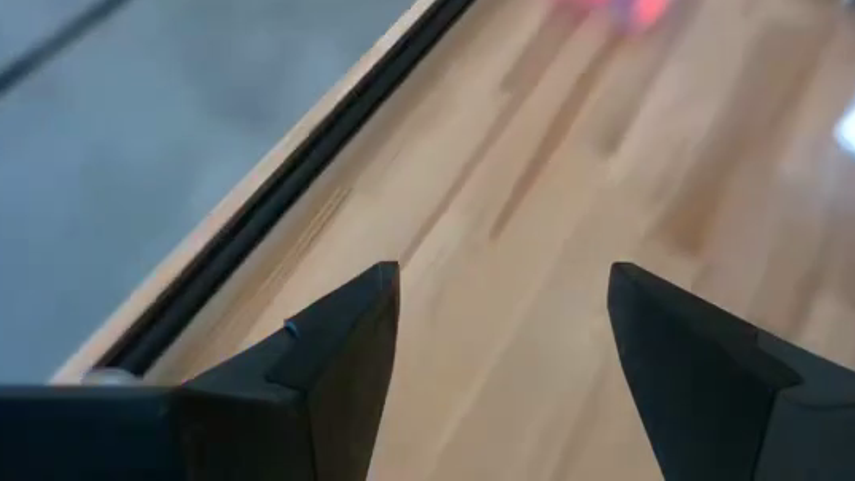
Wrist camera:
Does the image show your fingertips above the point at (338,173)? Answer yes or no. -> no
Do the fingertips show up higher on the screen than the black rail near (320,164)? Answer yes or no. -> no
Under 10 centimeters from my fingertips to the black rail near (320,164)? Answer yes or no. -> no
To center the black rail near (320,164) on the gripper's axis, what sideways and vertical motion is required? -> left by 12.3 centimeters; down by 5.5 centimeters
